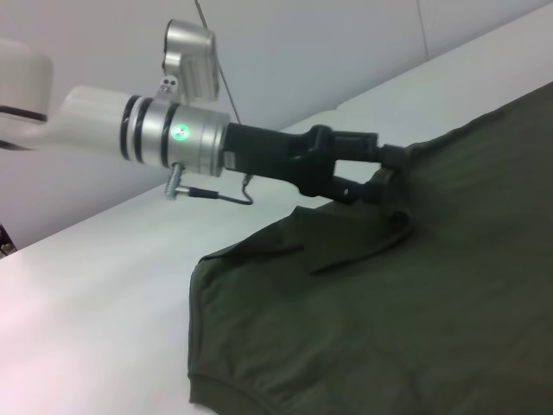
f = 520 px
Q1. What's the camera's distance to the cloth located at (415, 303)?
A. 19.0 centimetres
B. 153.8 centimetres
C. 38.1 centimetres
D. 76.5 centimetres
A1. C

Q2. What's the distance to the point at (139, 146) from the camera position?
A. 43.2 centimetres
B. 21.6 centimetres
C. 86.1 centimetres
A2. A

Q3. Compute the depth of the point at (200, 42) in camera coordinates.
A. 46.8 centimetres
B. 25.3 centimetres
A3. A

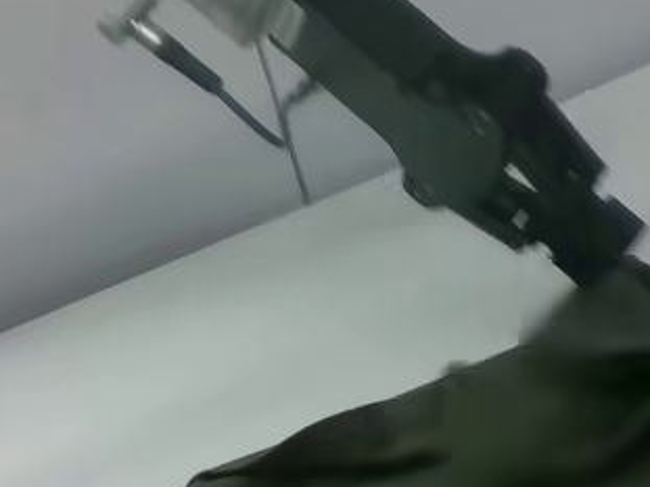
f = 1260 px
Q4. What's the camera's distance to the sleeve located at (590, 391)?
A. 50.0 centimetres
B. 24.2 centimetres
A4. A

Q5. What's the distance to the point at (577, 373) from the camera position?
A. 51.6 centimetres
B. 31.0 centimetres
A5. A

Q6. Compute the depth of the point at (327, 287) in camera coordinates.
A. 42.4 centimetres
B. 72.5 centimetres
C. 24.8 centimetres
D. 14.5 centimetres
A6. B

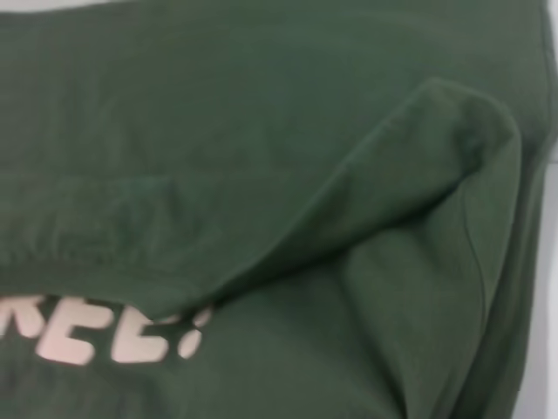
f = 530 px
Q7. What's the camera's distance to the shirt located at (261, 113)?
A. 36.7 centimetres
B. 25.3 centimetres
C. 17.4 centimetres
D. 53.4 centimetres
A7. A

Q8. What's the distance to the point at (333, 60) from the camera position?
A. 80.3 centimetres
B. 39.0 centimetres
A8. B

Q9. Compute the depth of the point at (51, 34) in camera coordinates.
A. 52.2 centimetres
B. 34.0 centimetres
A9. A

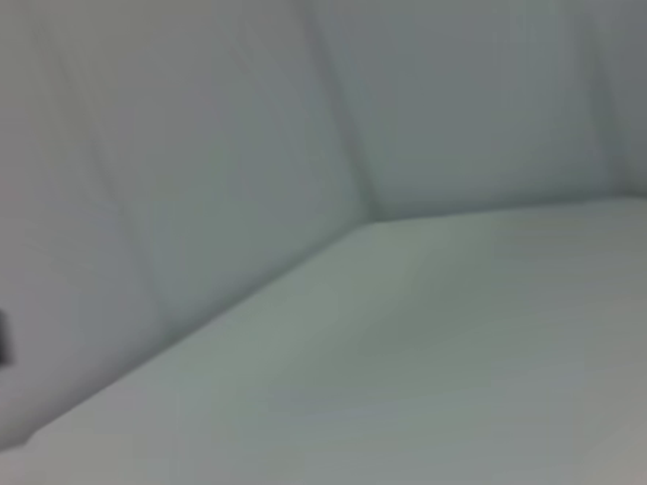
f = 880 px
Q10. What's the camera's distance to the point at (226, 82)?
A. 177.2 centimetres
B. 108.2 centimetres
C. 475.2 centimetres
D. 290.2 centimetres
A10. B

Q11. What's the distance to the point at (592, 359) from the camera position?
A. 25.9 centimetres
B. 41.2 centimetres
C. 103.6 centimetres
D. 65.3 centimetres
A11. D

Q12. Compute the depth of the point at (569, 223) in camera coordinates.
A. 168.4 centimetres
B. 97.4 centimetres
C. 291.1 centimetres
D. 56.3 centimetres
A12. B

